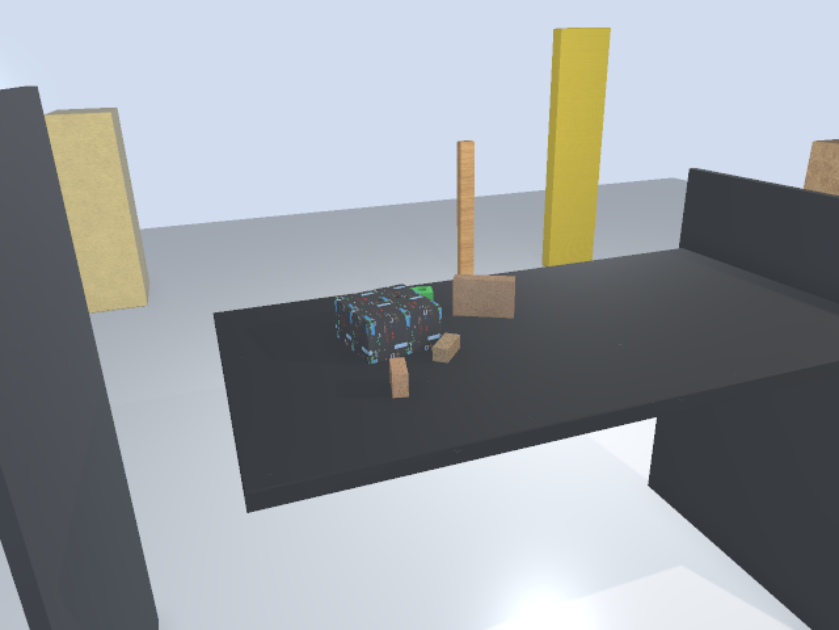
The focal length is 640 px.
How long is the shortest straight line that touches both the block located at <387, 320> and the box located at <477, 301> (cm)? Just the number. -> 9.1
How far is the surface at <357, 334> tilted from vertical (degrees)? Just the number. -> 0
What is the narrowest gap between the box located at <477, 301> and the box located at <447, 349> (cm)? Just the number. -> 14.4
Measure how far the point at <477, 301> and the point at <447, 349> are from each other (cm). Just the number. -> 21.3
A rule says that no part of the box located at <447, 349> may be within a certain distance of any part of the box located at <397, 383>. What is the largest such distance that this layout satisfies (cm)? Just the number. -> 8.1
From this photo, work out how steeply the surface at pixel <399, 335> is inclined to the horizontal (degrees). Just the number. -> 90
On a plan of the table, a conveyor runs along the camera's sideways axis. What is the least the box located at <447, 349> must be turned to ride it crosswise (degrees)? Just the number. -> 22
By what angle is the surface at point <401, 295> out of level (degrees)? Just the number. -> 0
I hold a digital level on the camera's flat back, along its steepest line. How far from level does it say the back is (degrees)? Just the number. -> 68
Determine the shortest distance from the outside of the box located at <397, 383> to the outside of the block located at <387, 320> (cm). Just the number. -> 7.3
